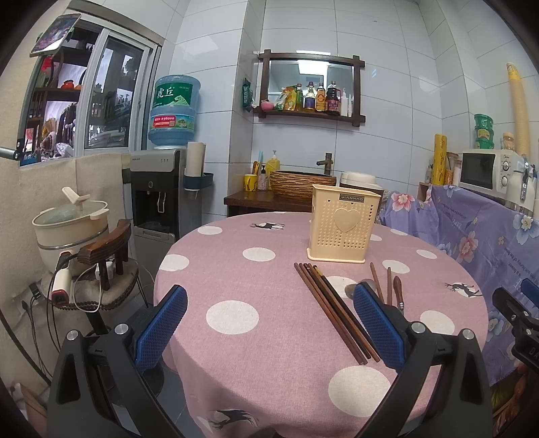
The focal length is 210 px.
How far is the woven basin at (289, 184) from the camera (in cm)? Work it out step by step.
Physical span ≈ 14.0 cm
Edge pixels: (301, 199), (303, 172)
Apparent span = √((303 − 301)² + (199 − 172)²) = 27 px
Depth = focal length × physical span ÷ apparent span = 210 × 14.0 ÷ 27 = 108.9 cm
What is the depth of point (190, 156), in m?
0.886
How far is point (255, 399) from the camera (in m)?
0.143
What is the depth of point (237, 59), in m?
0.895
